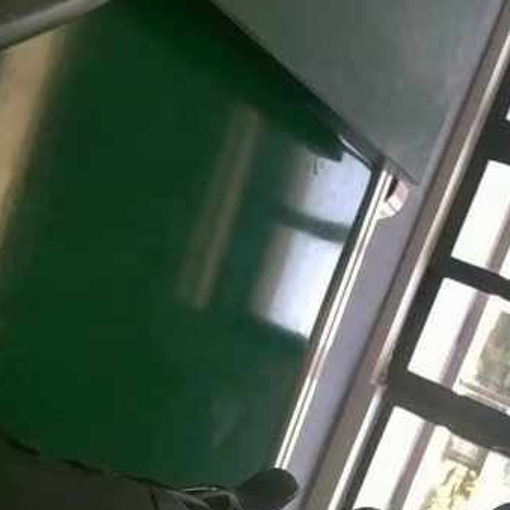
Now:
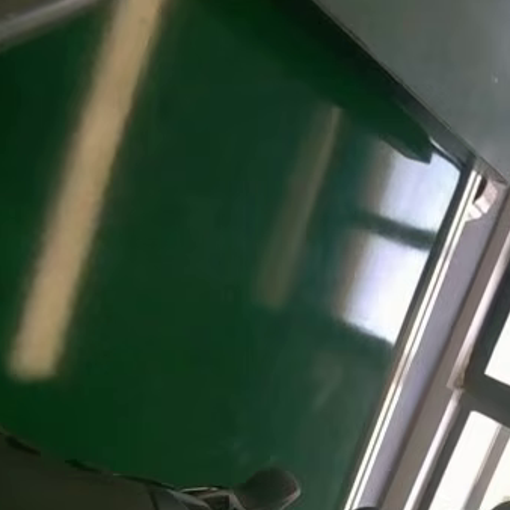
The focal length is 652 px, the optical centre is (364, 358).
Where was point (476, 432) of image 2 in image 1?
[399, 427]
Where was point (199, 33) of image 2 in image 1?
[110, 30]
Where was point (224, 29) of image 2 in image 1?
[135, 27]
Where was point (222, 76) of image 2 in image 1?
[134, 73]
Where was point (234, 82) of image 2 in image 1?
[147, 79]
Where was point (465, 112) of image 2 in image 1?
[380, 114]
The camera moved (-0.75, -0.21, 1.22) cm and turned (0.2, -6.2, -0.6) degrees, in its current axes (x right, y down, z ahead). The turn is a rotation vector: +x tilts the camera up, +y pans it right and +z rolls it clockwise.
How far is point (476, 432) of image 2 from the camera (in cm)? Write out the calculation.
Same point in image 1: (399, 427)
Lens distortion: small
Corrected for the turn = (399, 427) rotated by (-0.2, 6.2, 0.6) degrees = (470, 431)
Shift in x = 470 - 476 = -6 px, too small to triangulate
Depth by eye ≈ 264.0 cm
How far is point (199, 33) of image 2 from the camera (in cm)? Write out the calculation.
Same point in image 1: (110, 30)
Lens distortion: small
Corrected for the turn = (110, 30) rotated by (-0.2, 6.2, 0.6) degrees = (192, 42)
Shift in y = 42 - 33 = 9 px, too small to triangulate
Depth by eye ≈ 32.3 cm
